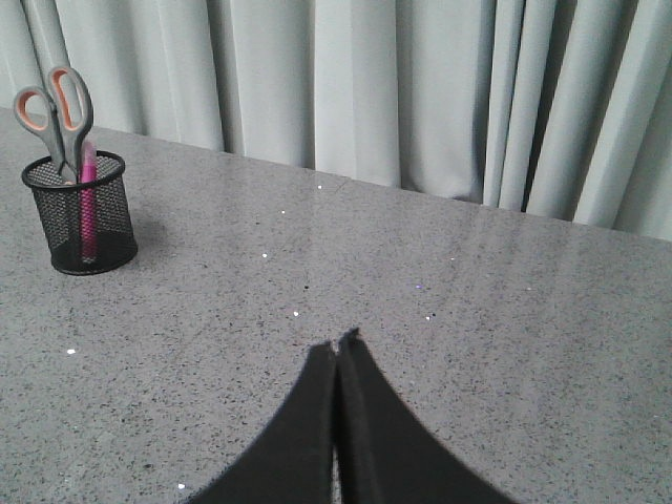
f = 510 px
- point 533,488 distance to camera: 327 millimetres
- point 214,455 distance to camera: 339 millimetres
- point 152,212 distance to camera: 621 millimetres
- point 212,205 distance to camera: 643 millimetres
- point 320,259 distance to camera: 548 millimetres
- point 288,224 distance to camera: 612 millimetres
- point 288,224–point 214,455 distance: 318 millimetres
